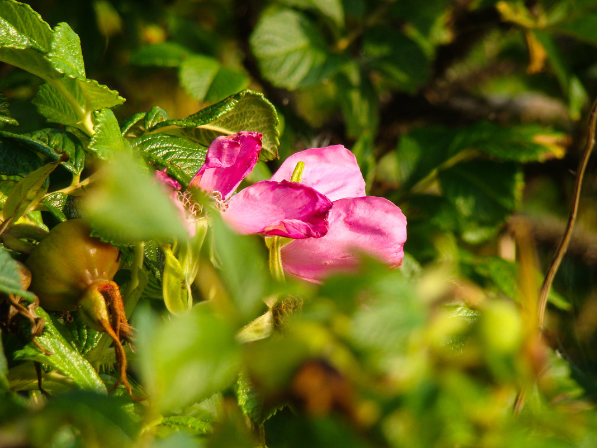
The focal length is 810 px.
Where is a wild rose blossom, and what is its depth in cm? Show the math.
Position in the image: (260, 196)
Edges: (205, 158), (324, 234)
Span in the image = √((324 − 205)² + (234 − 158)²) = 141 px
Actual span ≈ 3.5 cm
Depth = focal length × actual span ÷ span in the image = 810 × 3.5 ÷ 141 = 20.1 cm
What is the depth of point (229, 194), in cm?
20.8
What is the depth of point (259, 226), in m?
0.196
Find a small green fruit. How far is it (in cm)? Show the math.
Position in the image: (70, 264)
Edges: (37, 296), (98, 238)
Span in the image = √((98 − 37)² + (296 − 238)²) = 84 px
Actual span ≈ 2.0 cm
Depth = focal length × actual span ÷ span in the image = 810 × 2.0 ÷ 84 = 19.3 cm
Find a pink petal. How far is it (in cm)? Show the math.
Position in the image: (350, 239)
Edges: (284, 267), (403, 216)
Span in the image = √((403 − 284)² + (267 − 216)²) = 129 px
Actual span ≈ 3.3 cm
Depth = focal length × actual span ÷ span in the image = 810 × 3.3 ÷ 129 = 20.7 cm
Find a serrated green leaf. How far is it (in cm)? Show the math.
Position in the image: (234, 121)
Edges: (149, 130), (278, 122)
Span in the image = √((278 − 149)² + (130 − 122)²) = 129 px
Actual span ≈ 3.6 cm
Depth = focal length × actual span ÷ span in the image = 810 × 3.6 ÷ 129 = 22.6 cm
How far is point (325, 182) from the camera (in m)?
0.218
